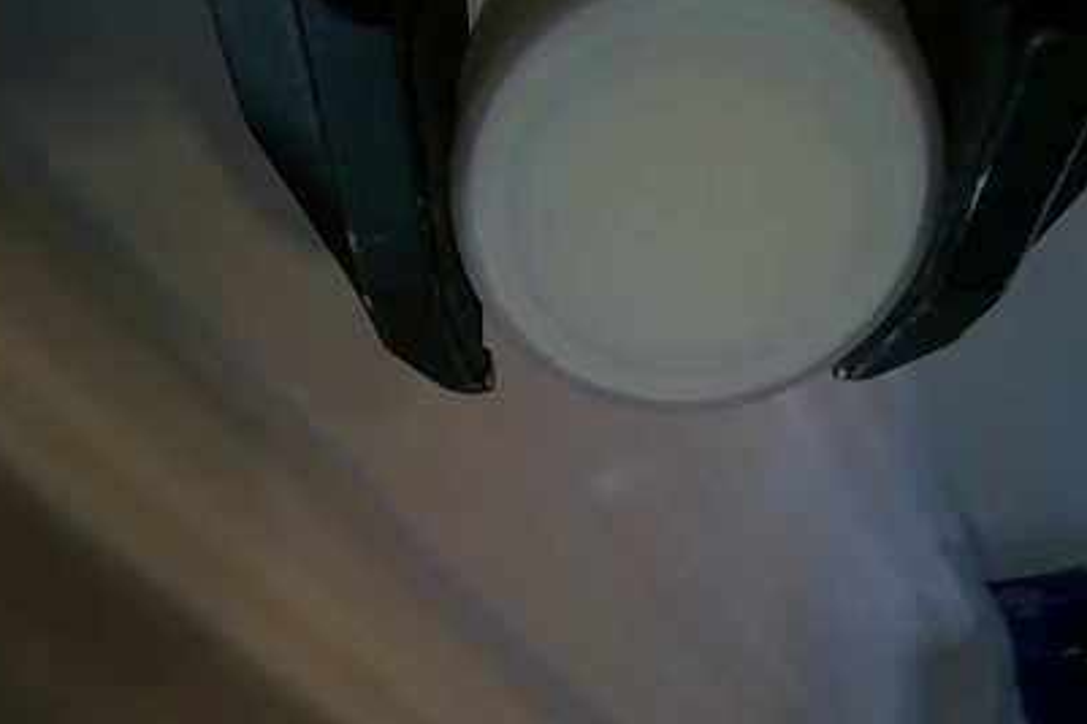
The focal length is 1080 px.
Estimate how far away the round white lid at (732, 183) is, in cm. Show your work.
True size ≈ 3.4 cm
Endpoints: (459, 183), (933, 183)
Size in pixels = 933 − 459 = 474 px
Depth = focal length × true size / size in pixels = 1080 × 3.4 / 474 = 7.7 cm
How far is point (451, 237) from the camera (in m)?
0.081
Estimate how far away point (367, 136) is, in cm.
7.1
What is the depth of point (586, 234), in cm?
7.9
